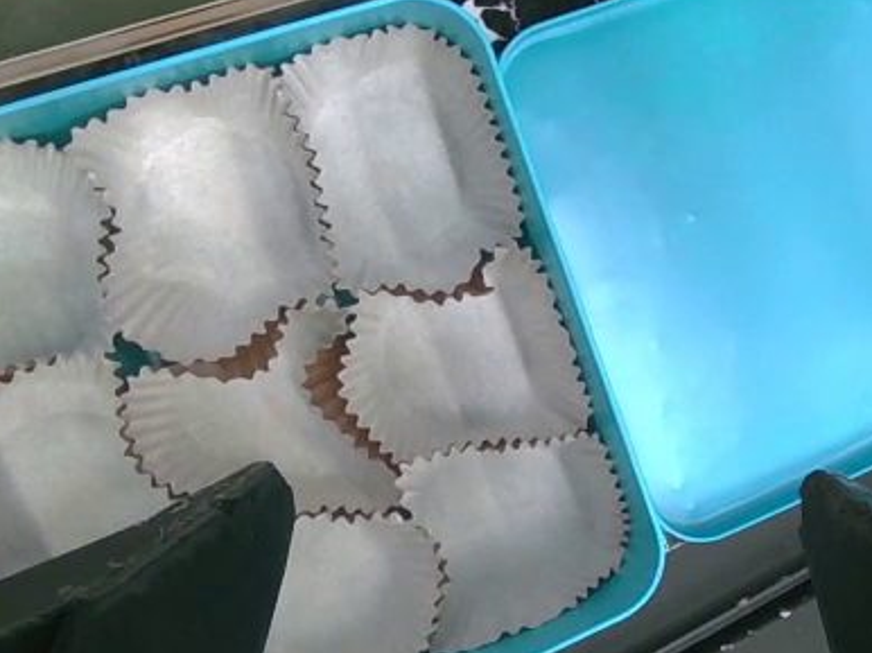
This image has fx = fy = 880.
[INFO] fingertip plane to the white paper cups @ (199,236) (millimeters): 116
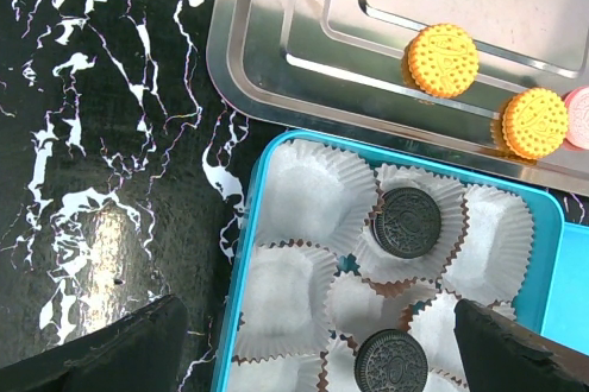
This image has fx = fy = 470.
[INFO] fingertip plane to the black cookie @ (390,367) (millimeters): 41
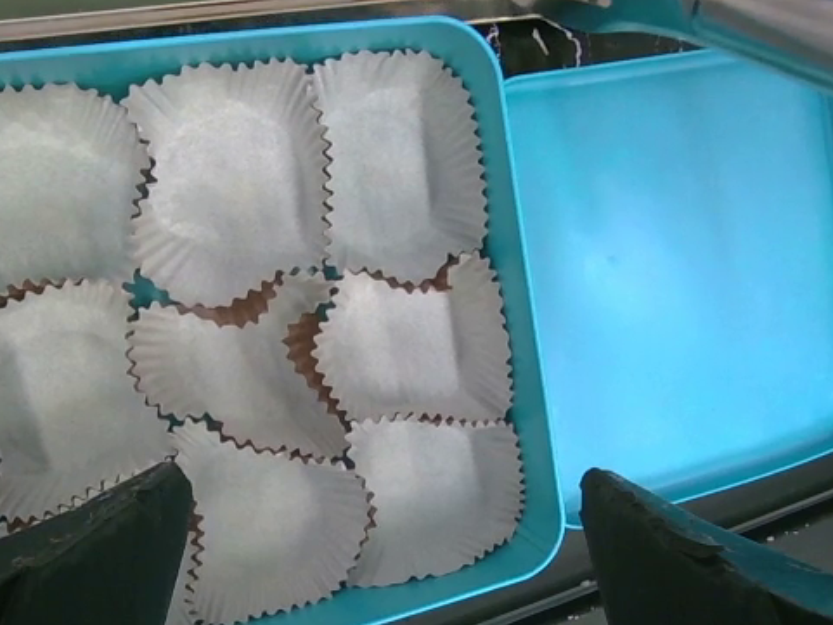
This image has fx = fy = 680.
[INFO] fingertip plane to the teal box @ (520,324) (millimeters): 89
